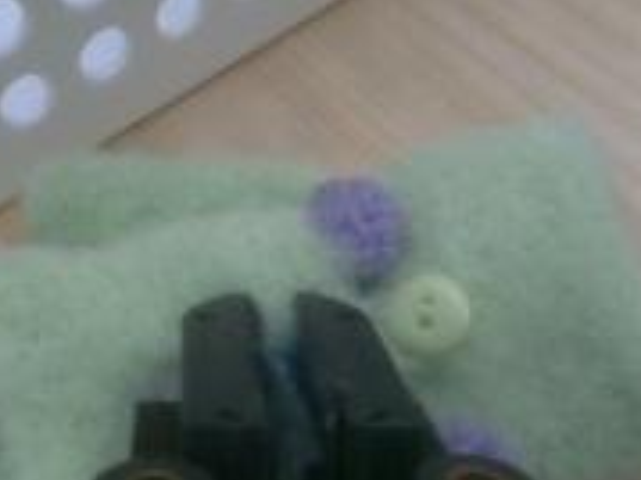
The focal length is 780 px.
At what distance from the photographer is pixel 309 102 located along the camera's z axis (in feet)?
0.502

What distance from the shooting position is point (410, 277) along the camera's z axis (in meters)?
0.102

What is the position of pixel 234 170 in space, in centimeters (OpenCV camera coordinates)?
(-1.5, -1.2, 13.6)

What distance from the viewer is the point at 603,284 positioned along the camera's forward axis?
0.102 metres

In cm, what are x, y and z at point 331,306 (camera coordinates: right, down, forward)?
(0.1, 0.8, 9.5)

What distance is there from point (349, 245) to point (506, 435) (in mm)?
29

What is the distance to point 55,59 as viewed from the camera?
12.0 cm

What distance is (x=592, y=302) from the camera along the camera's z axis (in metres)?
0.100

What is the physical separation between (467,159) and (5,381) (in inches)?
3.20

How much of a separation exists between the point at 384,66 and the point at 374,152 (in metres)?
0.021

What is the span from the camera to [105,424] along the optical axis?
0.291 ft

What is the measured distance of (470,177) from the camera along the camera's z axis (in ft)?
0.424

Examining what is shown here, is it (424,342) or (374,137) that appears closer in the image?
(424,342)

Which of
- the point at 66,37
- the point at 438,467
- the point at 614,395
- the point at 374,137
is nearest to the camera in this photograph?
the point at 438,467

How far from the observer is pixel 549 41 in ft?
0.536

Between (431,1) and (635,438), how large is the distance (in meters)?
0.099

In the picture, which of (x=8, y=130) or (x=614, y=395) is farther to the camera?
(x=8, y=130)

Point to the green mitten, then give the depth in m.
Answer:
(119,345), 0.091 m
